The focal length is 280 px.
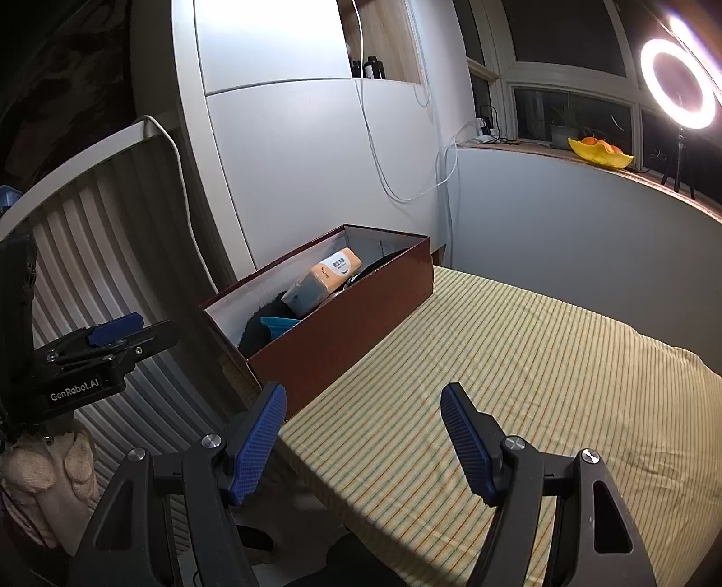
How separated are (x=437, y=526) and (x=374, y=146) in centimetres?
64.2

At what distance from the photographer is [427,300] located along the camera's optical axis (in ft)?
1.44

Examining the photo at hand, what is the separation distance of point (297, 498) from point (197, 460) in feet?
3.18

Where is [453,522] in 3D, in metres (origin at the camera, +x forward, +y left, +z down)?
(0.179, -0.077, 0.181)

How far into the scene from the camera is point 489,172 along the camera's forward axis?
640 millimetres

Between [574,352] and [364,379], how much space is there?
0.28 m

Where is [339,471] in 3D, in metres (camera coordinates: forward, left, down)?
(0.242, 0.023, 0.157)

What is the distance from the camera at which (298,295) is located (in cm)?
38.3

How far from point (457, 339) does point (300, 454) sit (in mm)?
245

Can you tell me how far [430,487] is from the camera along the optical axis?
0.21 m

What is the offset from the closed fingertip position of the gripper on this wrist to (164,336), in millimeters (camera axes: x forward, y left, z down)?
(23, 135, -20)

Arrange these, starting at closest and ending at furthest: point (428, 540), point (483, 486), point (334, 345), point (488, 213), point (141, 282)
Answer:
point (483, 486) → point (428, 540) → point (334, 345) → point (141, 282) → point (488, 213)

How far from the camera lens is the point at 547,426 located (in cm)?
22.7

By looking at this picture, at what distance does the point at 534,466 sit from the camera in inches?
2.36

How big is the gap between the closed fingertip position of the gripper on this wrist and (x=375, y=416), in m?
0.18

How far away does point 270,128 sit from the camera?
358 mm

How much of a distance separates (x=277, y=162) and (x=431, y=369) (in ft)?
1.29

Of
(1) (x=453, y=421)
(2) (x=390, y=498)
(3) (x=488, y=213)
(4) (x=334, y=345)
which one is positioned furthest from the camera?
(3) (x=488, y=213)

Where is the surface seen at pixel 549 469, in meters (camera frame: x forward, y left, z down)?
(0.061, -0.058, 0.049)

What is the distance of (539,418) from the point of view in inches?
9.33

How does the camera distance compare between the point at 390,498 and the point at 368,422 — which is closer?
the point at 390,498

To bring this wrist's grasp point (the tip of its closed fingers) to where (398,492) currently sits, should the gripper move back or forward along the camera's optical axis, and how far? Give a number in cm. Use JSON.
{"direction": "forward", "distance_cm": 8.5}

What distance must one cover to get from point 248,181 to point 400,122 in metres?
0.40

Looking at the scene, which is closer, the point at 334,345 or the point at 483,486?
the point at 483,486

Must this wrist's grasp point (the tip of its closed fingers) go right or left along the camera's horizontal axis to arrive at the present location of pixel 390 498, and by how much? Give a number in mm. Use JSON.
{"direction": "right", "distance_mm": 23}

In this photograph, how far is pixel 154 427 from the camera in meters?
0.47
